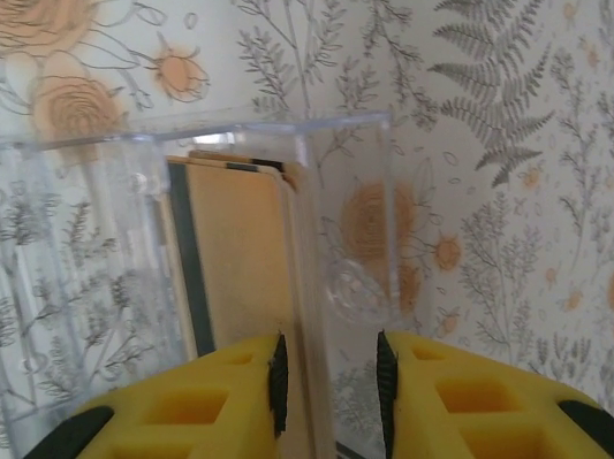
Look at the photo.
1. Is the tool center point of the end effector to the right of the black card at (184, 252)? (yes/no)
Yes.
2. Looking at the image, is the tan card at (239, 252) to the left or to the right of the gripper's fingertips?
Left.
